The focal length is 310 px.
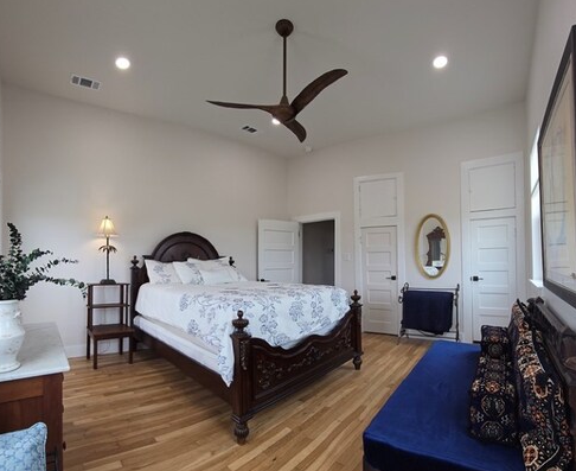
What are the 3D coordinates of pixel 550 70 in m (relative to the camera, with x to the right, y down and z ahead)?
(1.81, -1.13, 2.27)

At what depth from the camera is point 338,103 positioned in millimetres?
4278

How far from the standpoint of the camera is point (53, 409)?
1.36 meters

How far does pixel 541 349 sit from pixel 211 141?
4.92 metres

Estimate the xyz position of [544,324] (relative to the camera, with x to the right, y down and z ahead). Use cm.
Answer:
(159, 56, 198)

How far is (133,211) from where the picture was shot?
4.29m

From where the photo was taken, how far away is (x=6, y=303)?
1.28 metres

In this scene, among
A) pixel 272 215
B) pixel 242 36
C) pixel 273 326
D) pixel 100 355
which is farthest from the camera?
pixel 272 215

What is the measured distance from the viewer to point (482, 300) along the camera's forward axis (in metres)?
4.39

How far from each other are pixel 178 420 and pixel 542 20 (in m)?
4.20

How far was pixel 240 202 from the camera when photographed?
558 centimetres

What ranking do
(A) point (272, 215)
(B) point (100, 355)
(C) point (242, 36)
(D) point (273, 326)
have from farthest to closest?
1. (A) point (272, 215)
2. (B) point (100, 355)
3. (C) point (242, 36)
4. (D) point (273, 326)

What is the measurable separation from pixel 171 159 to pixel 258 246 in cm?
207

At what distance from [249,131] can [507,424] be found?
4834 millimetres

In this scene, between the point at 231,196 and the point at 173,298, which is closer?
the point at 173,298

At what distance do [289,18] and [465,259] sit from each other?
3801 millimetres

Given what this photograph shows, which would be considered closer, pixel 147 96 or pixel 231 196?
pixel 147 96

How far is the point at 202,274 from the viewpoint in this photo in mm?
4131

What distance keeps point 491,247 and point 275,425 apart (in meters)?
3.79

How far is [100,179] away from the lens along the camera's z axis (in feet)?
13.3

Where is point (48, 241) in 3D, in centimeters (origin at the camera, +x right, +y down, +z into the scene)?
(-293, 8, 364)

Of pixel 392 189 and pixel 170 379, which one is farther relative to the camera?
pixel 392 189

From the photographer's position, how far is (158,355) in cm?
360
